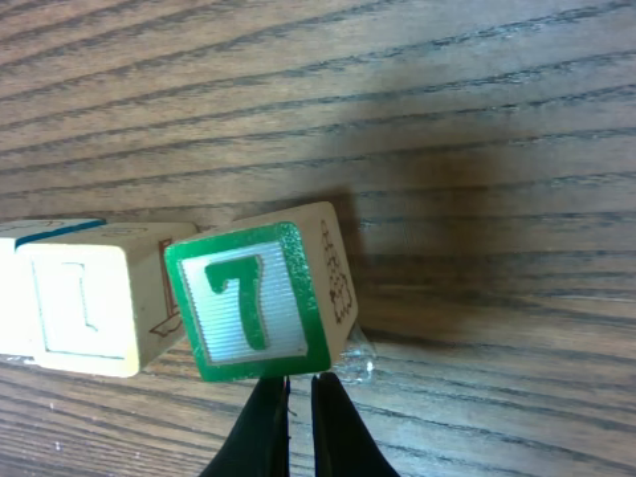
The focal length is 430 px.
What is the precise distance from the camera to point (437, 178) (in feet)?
0.324

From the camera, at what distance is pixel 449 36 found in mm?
93

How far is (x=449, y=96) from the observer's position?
95 millimetres

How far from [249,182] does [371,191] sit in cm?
3.2

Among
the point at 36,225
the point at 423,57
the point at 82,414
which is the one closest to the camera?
the point at 423,57

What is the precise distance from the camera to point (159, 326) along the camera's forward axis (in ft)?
0.327

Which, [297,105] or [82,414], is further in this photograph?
[82,414]

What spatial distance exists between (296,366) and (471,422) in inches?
2.13

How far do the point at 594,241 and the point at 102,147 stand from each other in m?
0.127

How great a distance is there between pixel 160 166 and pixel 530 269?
97 mm

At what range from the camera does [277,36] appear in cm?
10.2

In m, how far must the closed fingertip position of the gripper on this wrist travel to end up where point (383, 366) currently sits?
0.024

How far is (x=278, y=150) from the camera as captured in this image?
10.7 centimetres

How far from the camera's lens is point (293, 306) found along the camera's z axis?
8.1 centimetres

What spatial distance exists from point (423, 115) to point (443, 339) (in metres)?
0.054

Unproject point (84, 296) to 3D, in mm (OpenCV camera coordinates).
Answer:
(-51, 13, 94)

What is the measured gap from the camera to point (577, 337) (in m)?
0.098

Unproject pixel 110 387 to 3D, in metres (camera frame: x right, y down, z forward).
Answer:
(-0.066, 0.048, 0.137)

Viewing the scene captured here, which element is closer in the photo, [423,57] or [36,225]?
[423,57]

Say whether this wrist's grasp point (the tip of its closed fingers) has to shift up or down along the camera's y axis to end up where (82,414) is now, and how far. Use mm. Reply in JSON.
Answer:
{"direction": "down", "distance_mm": 24}

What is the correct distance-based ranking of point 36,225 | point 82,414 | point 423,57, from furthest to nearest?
point 82,414
point 36,225
point 423,57

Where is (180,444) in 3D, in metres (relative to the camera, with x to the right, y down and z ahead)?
(-0.043, 0.064, 0.134)

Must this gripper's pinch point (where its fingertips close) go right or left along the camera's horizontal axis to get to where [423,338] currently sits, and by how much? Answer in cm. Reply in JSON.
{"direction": "right", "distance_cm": 2.7}

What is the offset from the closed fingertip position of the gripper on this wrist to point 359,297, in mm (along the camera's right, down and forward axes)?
(12, -20, 14)

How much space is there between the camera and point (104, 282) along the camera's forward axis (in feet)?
0.301

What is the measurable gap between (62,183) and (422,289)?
10.7 centimetres
